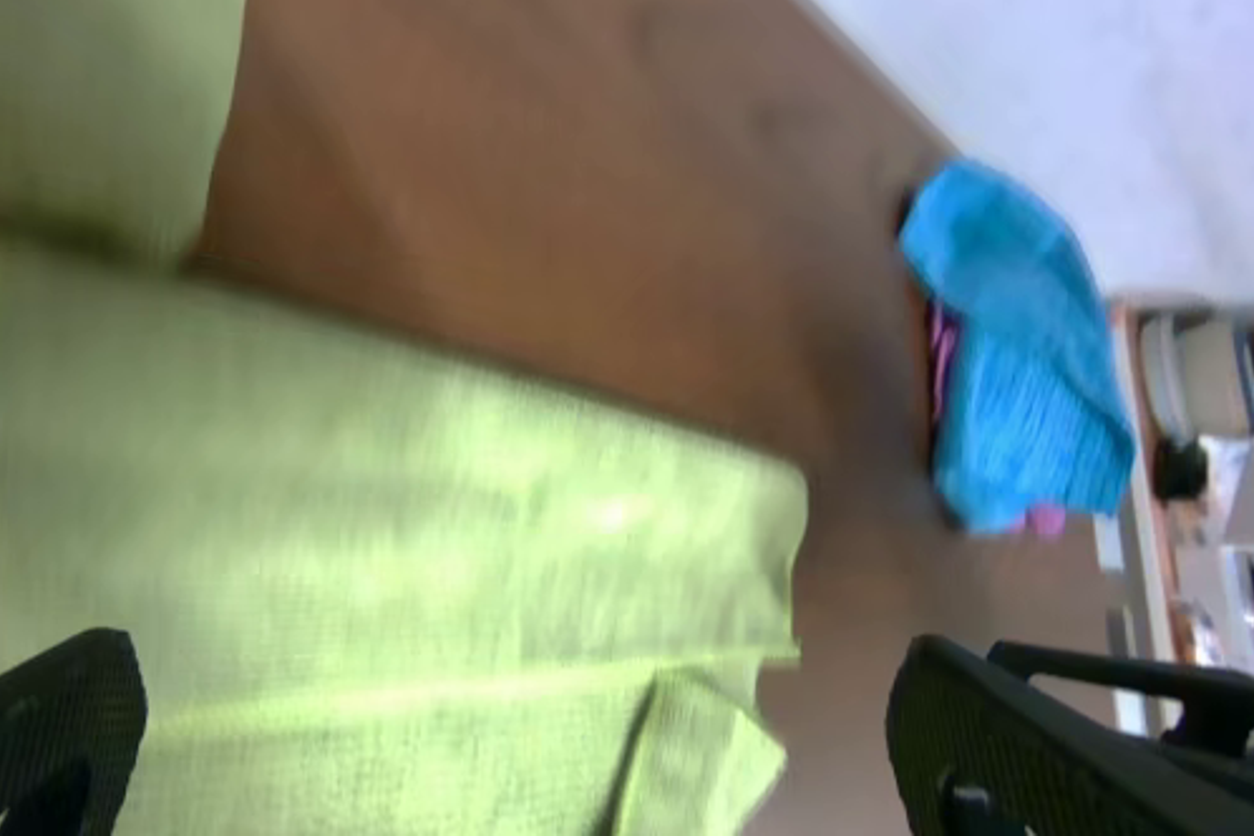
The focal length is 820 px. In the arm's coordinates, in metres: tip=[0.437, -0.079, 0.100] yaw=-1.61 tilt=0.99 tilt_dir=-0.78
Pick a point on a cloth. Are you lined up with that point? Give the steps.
Cloth: pixel (436, 570)
Where the gripper would land if it went straight down: (123, 619)
Error right in the image ≈ 0.085 m
Error up in the image ≈ 0.009 m
Image right, in the arm's axes = (cos(yaw), sin(yaw)) = (cos(-1.61), sin(-1.61)) = (-0.039, -0.999)
Image up, in the arm's axes = (-sin(yaw), cos(yaw)) = (0.999, -0.039)
Move = error right · image right + error up · image up = 0.085 · (-0.039, -0.999) + 0.009 · (0.999, -0.039) = (0.006, -0.085) m
Target = tip + move = (0.437, -0.079) + (0.006, -0.085) = (0.443, -0.164) m
Length of the move = √(0.006² + (-0.085)²) = 0.085 m
Lined up (within 0.02 m)? 0.085 ≥ 0.02, so no
